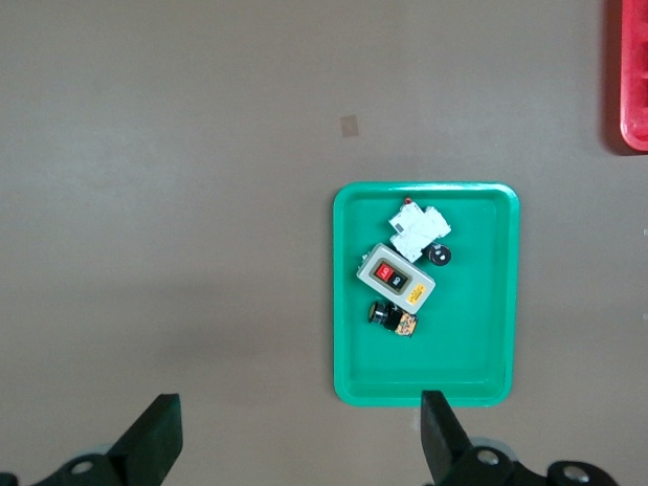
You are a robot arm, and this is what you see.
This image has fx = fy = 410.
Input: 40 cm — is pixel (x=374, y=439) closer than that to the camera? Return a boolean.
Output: false
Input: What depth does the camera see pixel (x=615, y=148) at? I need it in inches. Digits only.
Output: 22.6
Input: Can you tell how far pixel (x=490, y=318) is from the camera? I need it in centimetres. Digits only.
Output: 60.2
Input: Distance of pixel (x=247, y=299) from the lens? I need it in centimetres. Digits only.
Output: 61.5
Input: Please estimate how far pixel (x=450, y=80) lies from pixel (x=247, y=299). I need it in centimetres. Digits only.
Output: 43.5
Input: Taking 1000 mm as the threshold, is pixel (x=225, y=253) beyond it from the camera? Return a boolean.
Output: false
